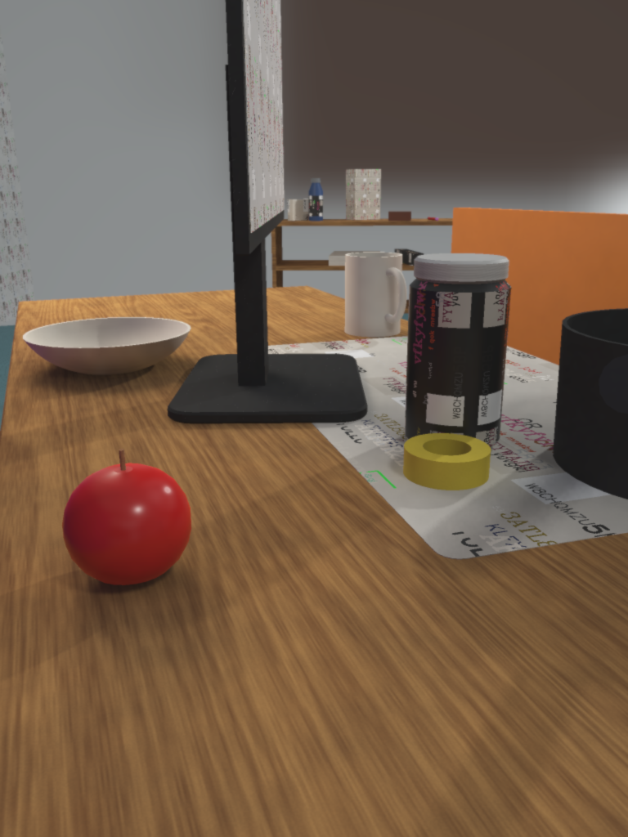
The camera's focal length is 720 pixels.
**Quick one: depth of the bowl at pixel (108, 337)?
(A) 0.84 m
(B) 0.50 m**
(A)

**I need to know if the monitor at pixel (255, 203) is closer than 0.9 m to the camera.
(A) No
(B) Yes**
(B)

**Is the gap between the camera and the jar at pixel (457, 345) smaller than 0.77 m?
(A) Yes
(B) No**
(A)

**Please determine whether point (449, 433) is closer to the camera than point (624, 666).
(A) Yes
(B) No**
(B)

